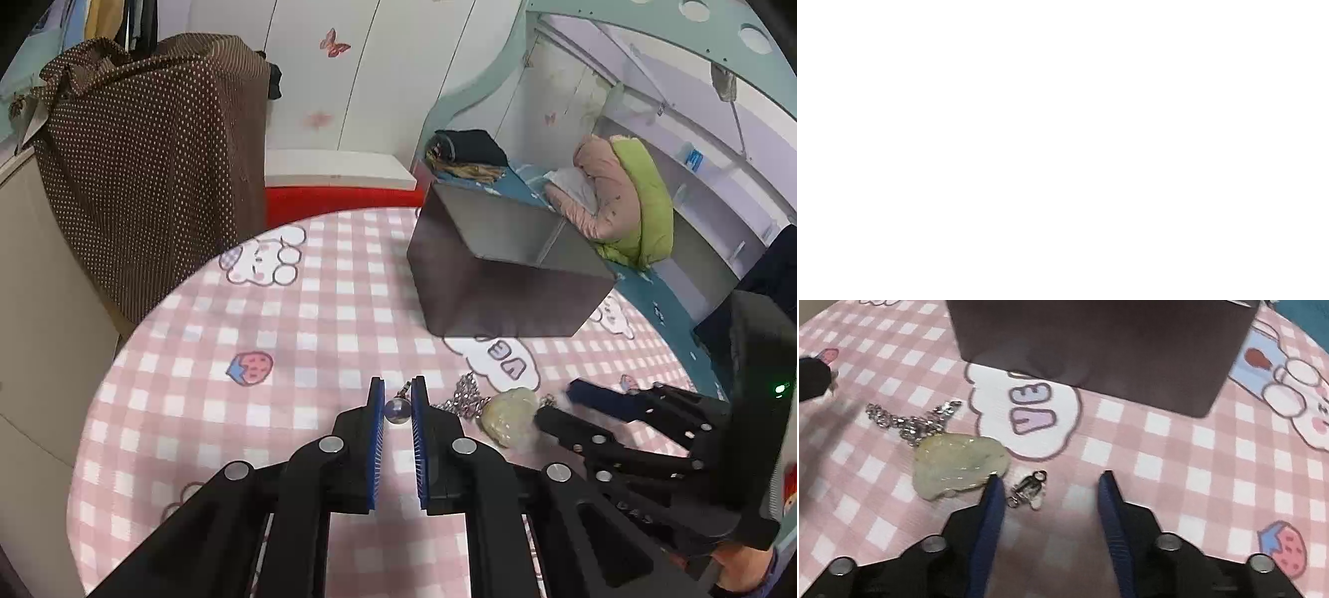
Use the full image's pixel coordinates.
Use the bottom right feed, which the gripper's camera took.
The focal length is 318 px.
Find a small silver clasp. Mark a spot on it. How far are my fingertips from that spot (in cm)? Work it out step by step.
Where the fingertips would meet: pixel (1051, 496), depth: about 12.9 cm
Small silver clasp: pixel (1029, 490), depth: about 12.8 cm
Forward = object depth - fingertip depth = 12.8 - 12.9 = -0.1 cm
Right of the fingertips: about -0.9 cm
Down from the fingertips: about -0.3 cm
Straight-line distance = sqrt(forward^2 + right^2 + down^2) = sqrt((-0.1)^2 + (-0.9)^2 + (-0.3)^2) = 1.0 cm
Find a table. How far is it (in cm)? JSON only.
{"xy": [1208, 478], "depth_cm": 12.7}
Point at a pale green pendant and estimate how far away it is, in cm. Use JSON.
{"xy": [962, 467], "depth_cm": 13.1}
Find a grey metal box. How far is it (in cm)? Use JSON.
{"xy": [1095, 335], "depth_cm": 13.2}
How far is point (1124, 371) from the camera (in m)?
0.142
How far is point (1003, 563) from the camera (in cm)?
11.0
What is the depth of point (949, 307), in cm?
14.8
